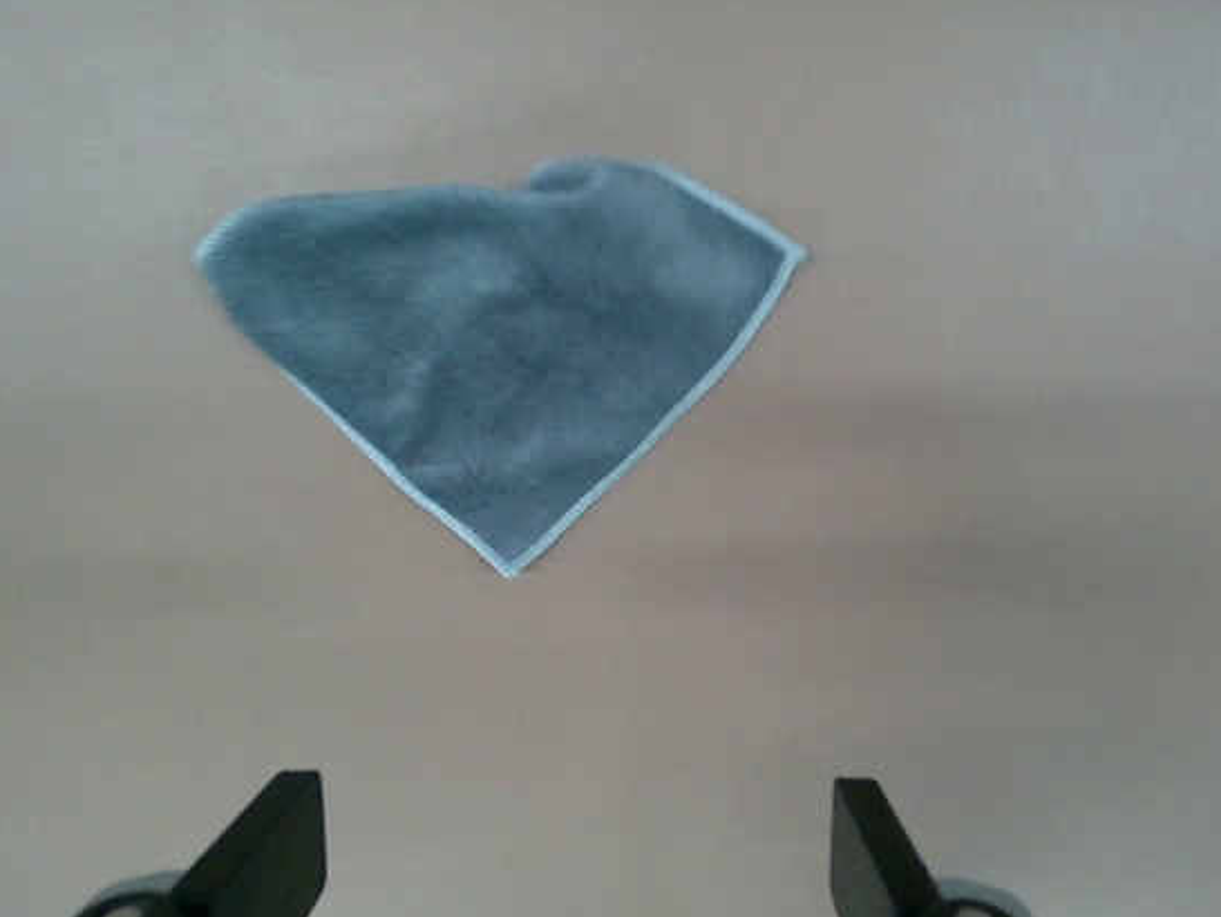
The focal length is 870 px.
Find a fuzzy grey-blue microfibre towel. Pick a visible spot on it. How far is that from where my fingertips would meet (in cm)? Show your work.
Where the fingertips would meet: at (585, 795), depth ≈ 16.4 cm
Fuzzy grey-blue microfibre towel: at (499, 343), depth ≈ 45.1 cm
Forward = object depth - fingertip depth = 45.1 - 16.4 = 28.7 cm
Right of the fingertips ≈ -6.4 cm
Down from the fingertips ≈ -13.1 cm
Straight-line distance = sqrt(forward^2 + right^2 + down^2) = sqrt(28.7^2 + (-6.4)^2 + (-13.1)^2) = 32.2 cm
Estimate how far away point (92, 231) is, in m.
0.43
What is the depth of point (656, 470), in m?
0.48
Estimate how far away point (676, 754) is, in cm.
52.9
